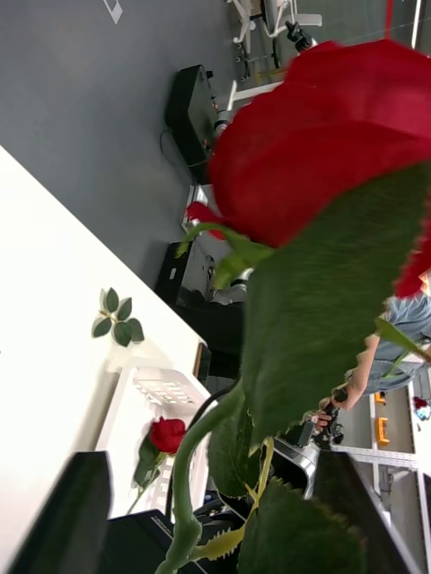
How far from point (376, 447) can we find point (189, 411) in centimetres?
503.4

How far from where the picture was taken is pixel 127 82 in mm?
2018

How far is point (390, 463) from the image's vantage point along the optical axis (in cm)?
465.9

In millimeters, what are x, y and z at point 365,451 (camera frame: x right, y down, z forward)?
(2092, 2265, 4795)

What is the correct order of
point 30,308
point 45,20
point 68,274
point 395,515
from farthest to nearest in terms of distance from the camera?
point 395,515 > point 45,20 > point 68,274 > point 30,308

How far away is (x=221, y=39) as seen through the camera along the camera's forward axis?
3642 millimetres

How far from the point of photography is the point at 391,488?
460.3cm

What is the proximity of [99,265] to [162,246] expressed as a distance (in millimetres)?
1778

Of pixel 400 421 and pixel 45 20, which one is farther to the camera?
pixel 400 421

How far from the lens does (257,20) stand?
13.229 ft

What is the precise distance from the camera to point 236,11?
4199 mm

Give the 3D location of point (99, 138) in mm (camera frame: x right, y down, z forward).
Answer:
(-579, -756, 1775)

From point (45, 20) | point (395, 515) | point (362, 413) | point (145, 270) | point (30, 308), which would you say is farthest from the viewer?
point (362, 413)

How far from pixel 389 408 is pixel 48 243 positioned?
5.554 meters

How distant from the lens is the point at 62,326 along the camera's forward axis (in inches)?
20.66

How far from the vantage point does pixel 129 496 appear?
0.647 meters

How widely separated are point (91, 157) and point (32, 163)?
370 mm

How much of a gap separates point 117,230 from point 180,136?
1.029m

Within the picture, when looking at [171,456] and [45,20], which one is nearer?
[171,456]

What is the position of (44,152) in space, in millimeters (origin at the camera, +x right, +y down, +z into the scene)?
(-703, -560, 1453)

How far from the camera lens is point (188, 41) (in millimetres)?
2848

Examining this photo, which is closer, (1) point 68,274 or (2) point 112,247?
(1) point 68,274

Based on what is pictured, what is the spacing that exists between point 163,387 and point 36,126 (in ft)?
4.166
